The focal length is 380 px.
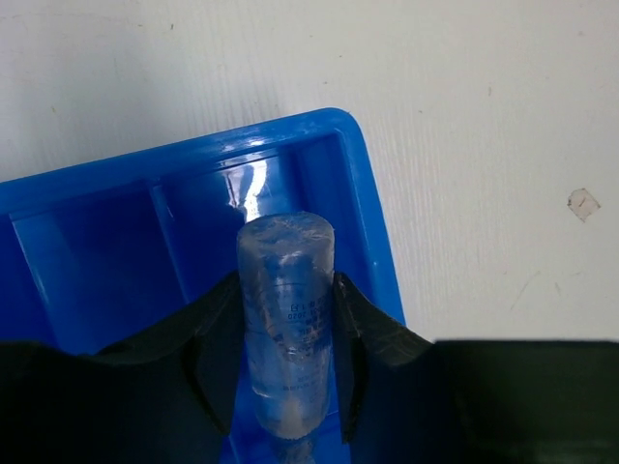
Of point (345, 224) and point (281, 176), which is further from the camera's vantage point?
point (281, 176)

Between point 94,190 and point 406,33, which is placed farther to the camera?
point 406,33

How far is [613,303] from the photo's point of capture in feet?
1.07

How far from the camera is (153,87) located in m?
0.22

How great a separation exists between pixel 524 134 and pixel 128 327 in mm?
306

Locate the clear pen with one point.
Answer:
(287,320)

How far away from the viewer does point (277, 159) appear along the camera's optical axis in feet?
0.76

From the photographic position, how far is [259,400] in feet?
0.47

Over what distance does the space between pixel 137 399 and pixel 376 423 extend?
0.04 meters

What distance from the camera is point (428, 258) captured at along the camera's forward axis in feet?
0.90

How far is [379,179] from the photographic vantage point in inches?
10.11

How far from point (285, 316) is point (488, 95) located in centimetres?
24.1

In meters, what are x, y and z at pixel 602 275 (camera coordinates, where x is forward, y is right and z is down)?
(0.318, 0.255, 0.033)

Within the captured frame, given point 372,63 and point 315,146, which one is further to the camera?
point 372,63

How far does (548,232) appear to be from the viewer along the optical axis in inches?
11.77

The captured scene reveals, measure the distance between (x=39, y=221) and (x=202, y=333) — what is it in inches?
6.89

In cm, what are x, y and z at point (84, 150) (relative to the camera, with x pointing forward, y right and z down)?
(21.2, -12.2, -4.8)

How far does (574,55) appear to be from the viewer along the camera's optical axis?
0.28m
